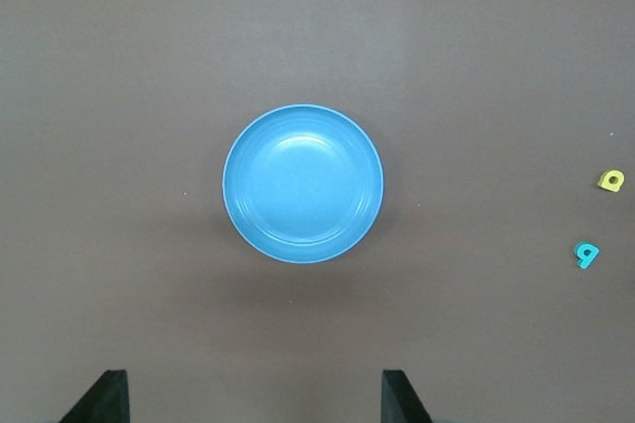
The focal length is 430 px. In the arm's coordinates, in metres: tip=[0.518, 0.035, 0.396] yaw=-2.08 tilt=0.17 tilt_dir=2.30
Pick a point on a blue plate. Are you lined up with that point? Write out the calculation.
Blue plate: at (302, 184)
Where the gripper would land: (291, 189)
Gap right in the picture ≈ 0.014 m
Gap up in the picture ≈ 0.006 m
Picture right, in the arm's axes = (cos(yaw), sin(yaw)) = (cos(-2.08), sin(-2.08)) = (-0.487, -0.873)
Picture up, in the arm's axes = (-sin(yaw), cos(yaw)) = (0.873, -0.487)
Move = gap right * picture right + gap up * picture up = 0.014 * (-0.487, -0.873) + 0.006 * (0.873, -0.487) = (-0.002, -0.015) m
Target = tip + move = (0.518, 0.035) + (-0.002, -0.015) = (0.516, 0.020) m
Length of the move = sqrt((-0.002)^2 + (-0.015)^2) = 0.015 m
Lined up (within 0.02 m)? 0.015 < 0.02, so yes
